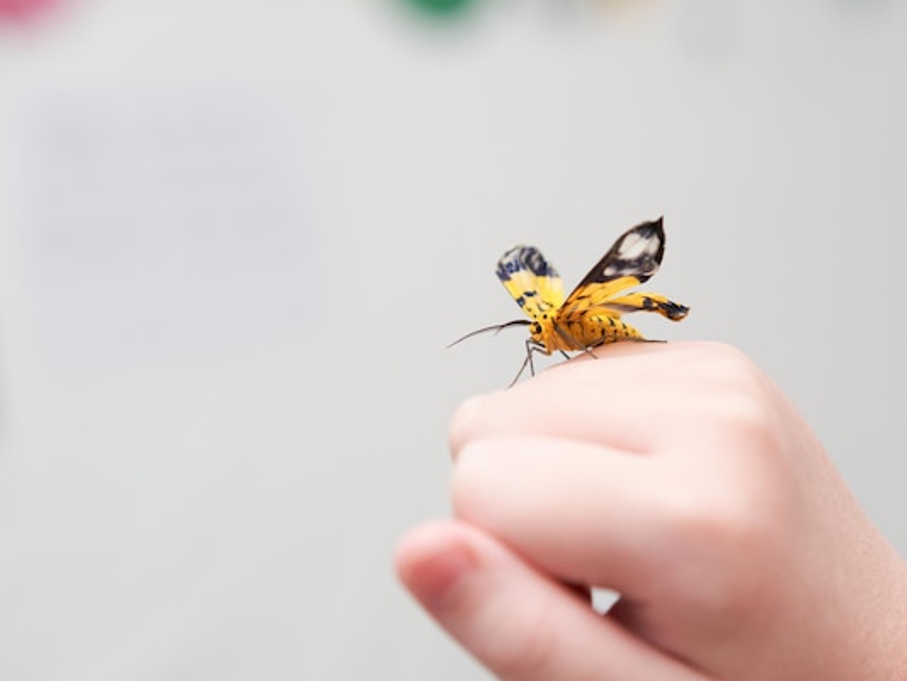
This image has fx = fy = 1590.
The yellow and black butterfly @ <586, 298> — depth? ~24 cm.
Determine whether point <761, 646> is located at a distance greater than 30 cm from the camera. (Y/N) N.
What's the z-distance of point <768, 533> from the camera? ~21 cm.
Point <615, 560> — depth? ~20 cm.
